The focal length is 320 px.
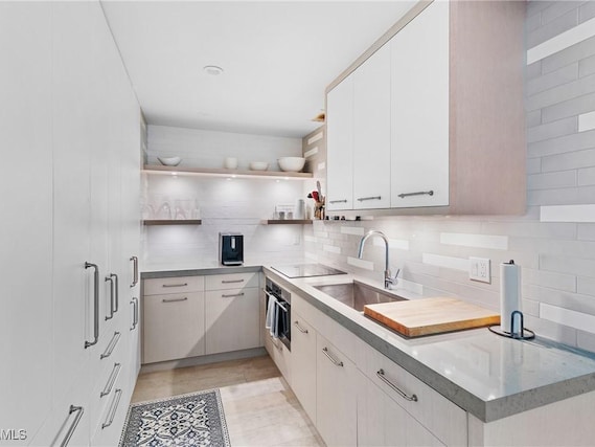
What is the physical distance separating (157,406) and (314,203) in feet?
7.84

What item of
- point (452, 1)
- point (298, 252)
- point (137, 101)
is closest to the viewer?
point (452, 1)

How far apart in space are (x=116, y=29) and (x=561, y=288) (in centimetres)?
240

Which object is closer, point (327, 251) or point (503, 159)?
point (503, 159)

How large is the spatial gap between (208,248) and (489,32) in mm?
3024

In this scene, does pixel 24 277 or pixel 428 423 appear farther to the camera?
pixel 428 423

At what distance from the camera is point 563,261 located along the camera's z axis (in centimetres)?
128

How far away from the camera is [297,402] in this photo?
2.43m

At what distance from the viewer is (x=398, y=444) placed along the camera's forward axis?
1.21 meters

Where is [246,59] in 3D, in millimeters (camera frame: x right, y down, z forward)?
(-324, -1029, 1979)

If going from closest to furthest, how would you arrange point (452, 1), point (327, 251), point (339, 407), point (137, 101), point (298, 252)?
point (452, 1)
point (339, 407)
point (137, 101)
point (327, 251)
point (298, 252)

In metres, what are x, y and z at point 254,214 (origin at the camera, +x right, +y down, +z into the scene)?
(-0.51, -0.11, 3.71)

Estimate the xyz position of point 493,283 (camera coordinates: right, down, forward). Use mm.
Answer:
(930, 284, 1540)

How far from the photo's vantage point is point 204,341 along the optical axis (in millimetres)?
2956

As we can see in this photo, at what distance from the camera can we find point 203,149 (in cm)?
351

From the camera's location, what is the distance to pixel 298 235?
3881 mm

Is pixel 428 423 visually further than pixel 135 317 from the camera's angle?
No

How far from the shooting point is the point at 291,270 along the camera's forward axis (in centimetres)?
283

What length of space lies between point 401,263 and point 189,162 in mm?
2474

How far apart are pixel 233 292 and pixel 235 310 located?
175 millimetres

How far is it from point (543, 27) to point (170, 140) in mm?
3138

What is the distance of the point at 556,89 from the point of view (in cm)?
131

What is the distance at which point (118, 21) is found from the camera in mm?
1585
